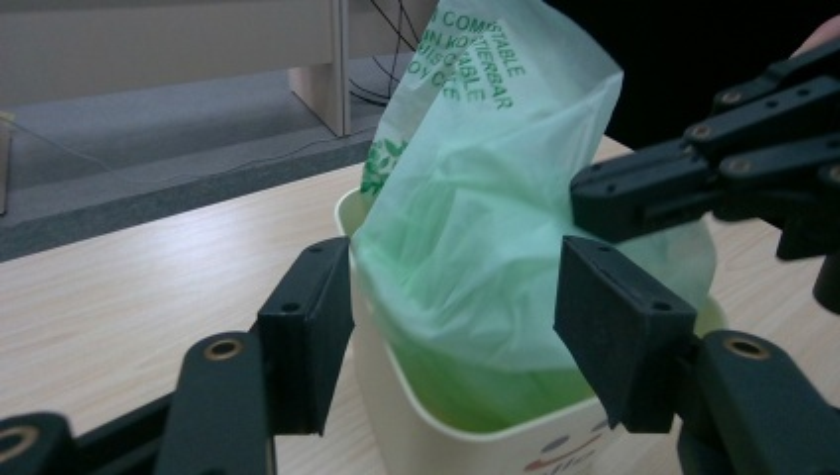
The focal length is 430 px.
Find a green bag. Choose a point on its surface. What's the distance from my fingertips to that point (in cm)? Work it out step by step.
Where the fingertips would meet: pixel (455, 266), depth ~ 11.4 cm
Green bag: pixel (500, 109), depth ~ 17.7 cm
Ahead = object depth - fingertip depth = 17.7 - 11.4 = 6.3 cm
Right of the fingertips ~ 2.4 cm
Down from the fingertips ~ -6.0 cm
Distance = sqrt(ahead**2 + right**2 + down**2) = sqrt(6.3**2 + 2.4**2 + (-6.0)**2) = 9.0 cm
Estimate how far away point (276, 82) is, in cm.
224.8
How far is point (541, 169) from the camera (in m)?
0.152
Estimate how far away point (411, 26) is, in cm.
171.5
